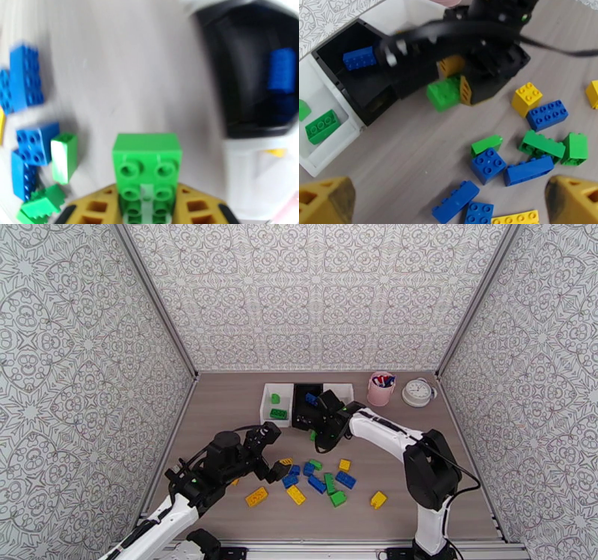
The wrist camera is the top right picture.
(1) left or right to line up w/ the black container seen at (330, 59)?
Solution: For the black container seen at (330, 59), it's left.
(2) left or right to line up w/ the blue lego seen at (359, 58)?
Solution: For the blue lego seen at (359, 58), it's left.
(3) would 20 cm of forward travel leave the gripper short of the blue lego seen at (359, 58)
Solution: Yes.
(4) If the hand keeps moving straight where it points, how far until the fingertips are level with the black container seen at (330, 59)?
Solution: About 30.8 cm.
